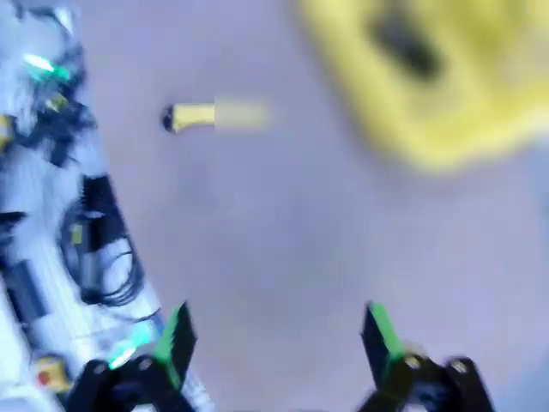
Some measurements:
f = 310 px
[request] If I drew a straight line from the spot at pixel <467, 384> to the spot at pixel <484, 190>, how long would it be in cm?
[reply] About 39 centimeters.
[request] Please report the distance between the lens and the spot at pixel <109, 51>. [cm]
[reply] About 41 centimeters.
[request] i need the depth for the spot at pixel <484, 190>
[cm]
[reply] About 37 centimeters.
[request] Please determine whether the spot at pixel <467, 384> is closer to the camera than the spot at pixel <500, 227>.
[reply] Yes.
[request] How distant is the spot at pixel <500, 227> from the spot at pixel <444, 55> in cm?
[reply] About 26 centimeters.
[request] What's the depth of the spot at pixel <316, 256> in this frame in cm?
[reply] About 40 centimeters.
